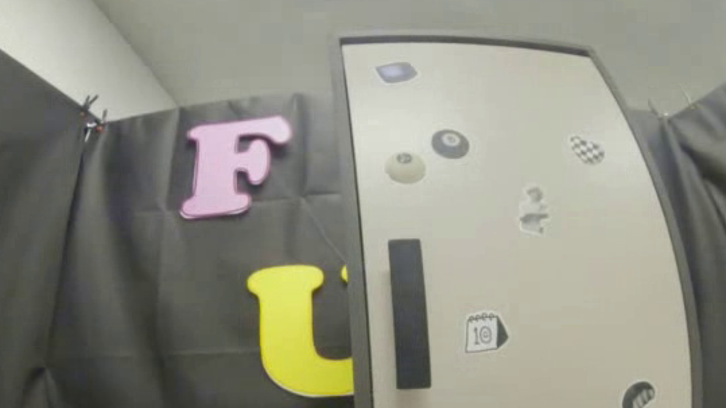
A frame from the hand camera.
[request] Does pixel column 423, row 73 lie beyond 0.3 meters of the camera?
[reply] yep
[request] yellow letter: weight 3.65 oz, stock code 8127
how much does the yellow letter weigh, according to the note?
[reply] 3.65 oz
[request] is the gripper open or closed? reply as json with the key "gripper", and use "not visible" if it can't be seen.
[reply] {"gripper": "not visible"}
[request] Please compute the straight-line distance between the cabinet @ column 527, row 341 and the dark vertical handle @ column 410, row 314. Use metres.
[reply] 0.124 meters
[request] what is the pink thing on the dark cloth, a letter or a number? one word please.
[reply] letter
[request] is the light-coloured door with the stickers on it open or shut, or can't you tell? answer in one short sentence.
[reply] you can't tell for sure from this view.
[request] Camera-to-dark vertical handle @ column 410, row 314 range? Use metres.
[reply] 0.382 meters
